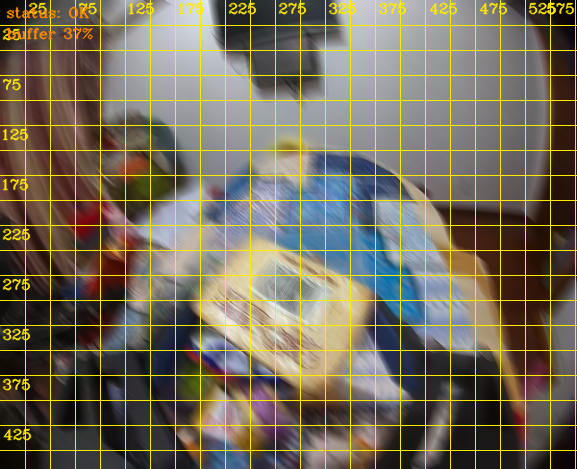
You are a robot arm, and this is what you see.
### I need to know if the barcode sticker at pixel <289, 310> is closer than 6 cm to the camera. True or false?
false

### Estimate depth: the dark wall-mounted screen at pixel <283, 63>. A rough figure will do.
98 cm

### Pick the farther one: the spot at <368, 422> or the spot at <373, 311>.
the spot at <368, 422>

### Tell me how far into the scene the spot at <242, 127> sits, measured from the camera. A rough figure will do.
137 cm

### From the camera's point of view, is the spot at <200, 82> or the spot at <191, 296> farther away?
the spot at <200, 82>

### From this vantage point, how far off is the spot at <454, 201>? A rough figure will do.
128 cm

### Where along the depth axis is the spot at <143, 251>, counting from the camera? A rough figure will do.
81 cm

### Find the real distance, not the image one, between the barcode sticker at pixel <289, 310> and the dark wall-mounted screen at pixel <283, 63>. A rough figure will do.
136 cm

